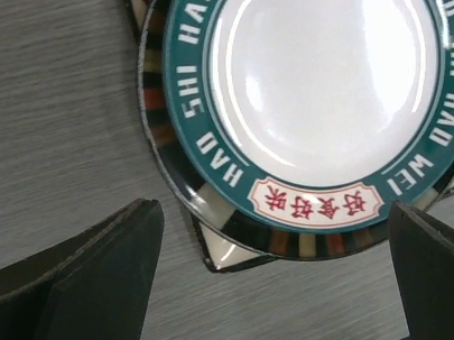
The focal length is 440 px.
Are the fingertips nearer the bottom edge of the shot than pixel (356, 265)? no
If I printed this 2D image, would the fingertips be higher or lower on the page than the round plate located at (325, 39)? lower
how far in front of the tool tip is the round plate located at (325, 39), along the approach 147 millimetres
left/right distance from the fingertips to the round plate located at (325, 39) 31 millimetres to the right
